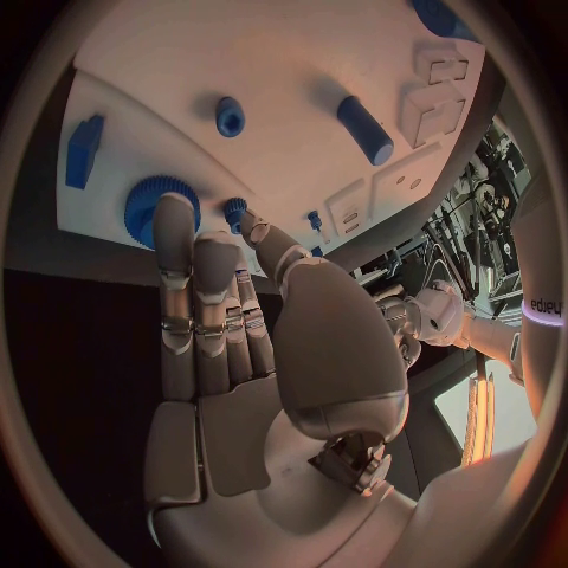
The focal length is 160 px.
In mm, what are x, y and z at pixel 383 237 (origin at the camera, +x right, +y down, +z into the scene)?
(303, -108, 397)

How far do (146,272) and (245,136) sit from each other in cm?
17.2

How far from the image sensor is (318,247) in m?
0.283

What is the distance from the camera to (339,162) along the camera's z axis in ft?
0.409

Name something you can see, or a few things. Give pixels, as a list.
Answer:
- blue block [83, 150]

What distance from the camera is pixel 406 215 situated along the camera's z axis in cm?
31.3

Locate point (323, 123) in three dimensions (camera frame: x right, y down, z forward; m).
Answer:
(0.029, -0.085, 0.083)

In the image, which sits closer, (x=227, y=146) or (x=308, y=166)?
(x=227, y=146)

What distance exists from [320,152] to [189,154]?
0.314ft

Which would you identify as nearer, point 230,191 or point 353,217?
point 230,191

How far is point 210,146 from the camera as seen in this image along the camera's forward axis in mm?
77

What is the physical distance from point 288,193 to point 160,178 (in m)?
0.109

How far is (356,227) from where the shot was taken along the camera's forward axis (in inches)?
9.89

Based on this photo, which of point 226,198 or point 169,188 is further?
point 226,198

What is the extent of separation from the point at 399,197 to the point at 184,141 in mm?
282

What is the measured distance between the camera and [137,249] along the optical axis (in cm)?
12.1

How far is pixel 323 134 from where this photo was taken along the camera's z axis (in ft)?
0.302

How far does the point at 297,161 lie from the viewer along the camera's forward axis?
11.3 centimetres
